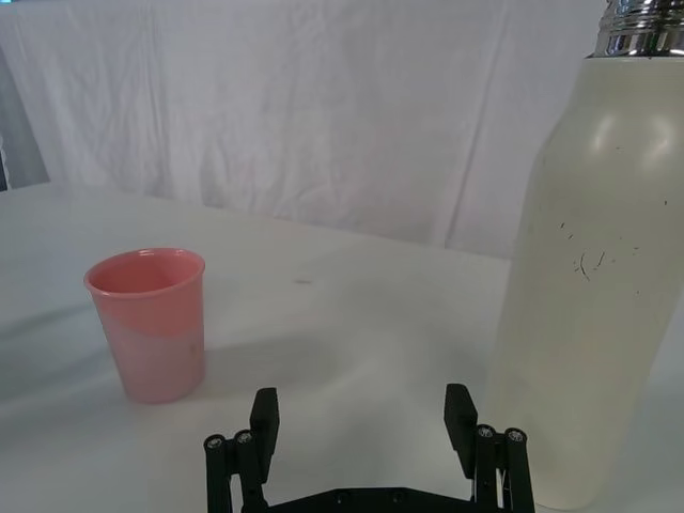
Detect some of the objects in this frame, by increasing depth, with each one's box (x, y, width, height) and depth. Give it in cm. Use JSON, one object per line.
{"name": "white bottle", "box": [485, 0, 199, 509], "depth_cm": 16.0}
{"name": "pink plastic cup", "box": [84, 248, 121, 155], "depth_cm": 23.2}
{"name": "white curtain", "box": [0, 0, 605, 255], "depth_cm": 54.3}

